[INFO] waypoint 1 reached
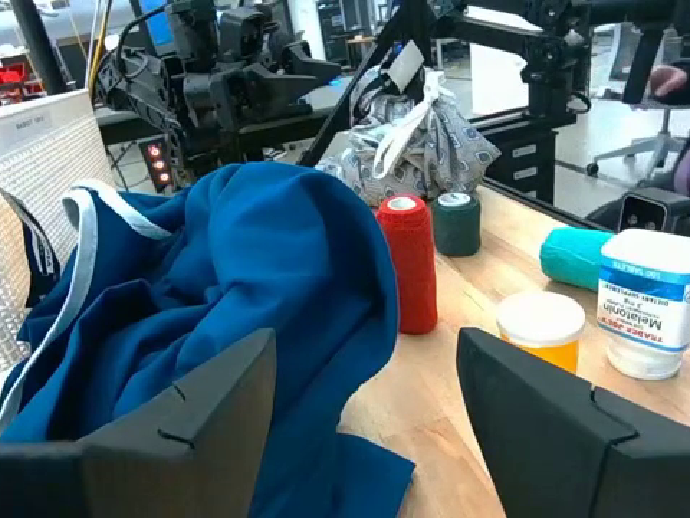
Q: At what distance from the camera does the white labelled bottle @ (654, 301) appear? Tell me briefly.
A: Somewhere near 0.265 m.
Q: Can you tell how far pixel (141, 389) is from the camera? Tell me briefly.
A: 0.153 m or so.
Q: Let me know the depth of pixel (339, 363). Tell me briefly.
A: 0.190 m, roughly.
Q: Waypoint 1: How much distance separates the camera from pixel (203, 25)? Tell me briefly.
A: About 0.571 m.
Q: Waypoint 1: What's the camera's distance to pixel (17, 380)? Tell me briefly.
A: Looks like 0.202 m.
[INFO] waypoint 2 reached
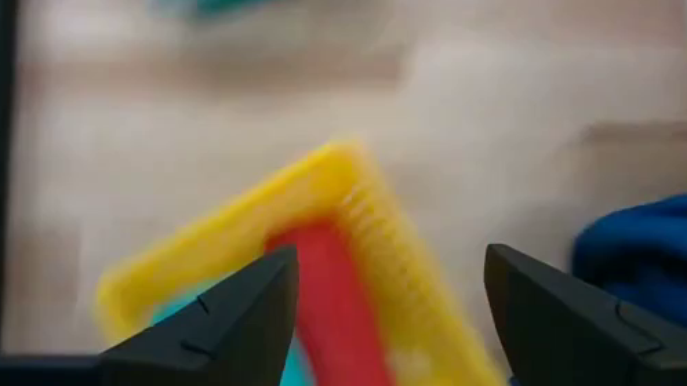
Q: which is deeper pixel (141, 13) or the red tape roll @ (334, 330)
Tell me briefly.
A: Pixel (141, 13), by depth.
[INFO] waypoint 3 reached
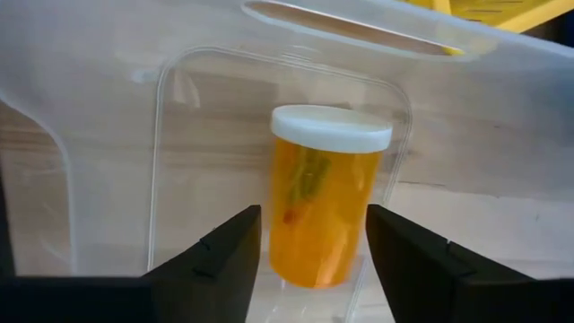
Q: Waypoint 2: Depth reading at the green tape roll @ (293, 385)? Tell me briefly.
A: About 0.171 m.
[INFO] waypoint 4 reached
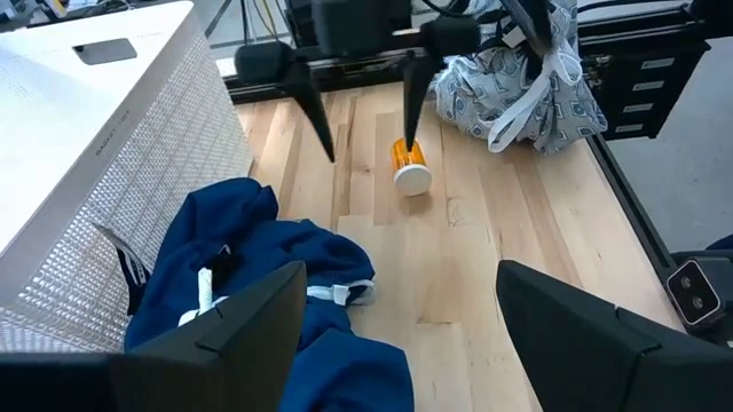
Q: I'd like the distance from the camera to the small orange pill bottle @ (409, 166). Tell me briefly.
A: The camera is 0.443 m from the small orange pill bottle @ (409, 166).
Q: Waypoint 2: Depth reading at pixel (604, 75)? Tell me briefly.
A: 0.246 m from the camera.
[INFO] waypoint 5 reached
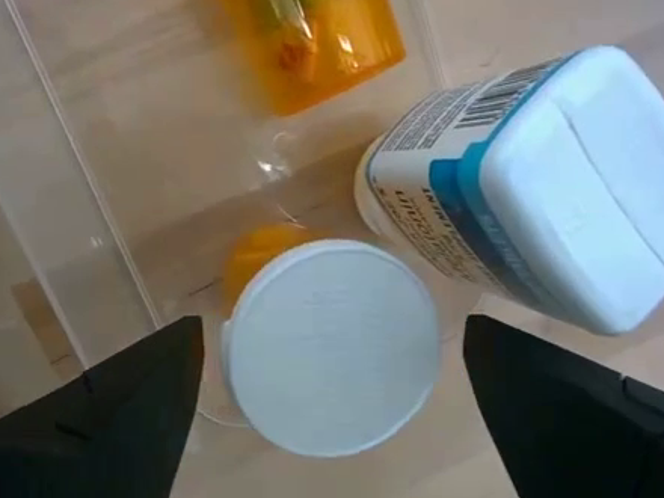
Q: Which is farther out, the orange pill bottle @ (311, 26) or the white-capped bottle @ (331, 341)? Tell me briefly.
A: The orange pill bottle is the farther one.
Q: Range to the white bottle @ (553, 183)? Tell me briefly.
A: About 0.090 m.
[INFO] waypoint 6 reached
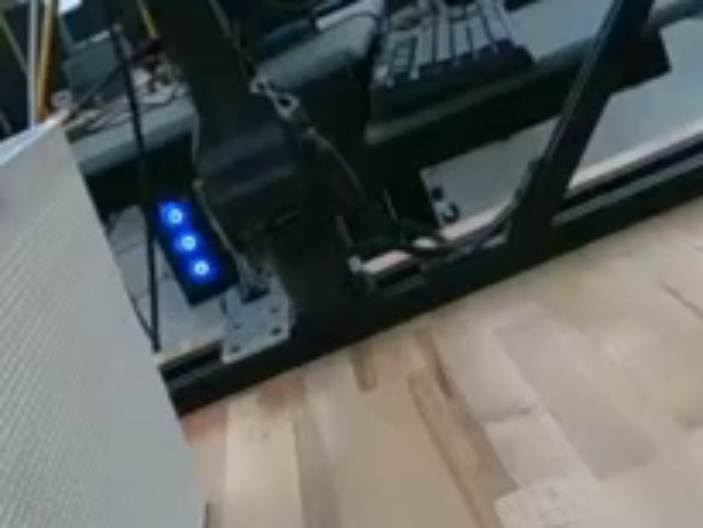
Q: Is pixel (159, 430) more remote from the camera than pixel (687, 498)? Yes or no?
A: Yes.
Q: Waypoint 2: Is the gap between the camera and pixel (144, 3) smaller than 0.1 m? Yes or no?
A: No.
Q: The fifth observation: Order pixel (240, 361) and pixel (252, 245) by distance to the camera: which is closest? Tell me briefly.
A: The nearer one is pixel (240, 361).
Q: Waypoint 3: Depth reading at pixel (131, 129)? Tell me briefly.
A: That's 0.128 m.
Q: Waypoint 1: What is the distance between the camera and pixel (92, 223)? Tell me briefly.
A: The camera is 0.208 m from pixel (92, 223).
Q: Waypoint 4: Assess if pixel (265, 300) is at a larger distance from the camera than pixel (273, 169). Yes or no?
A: No.
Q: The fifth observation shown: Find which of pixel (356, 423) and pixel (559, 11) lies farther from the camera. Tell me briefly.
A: Pixel (559, 11) is the more distant one.
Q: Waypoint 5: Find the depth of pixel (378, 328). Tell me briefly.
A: The camera is 0.106 m from pixel (378, 328).
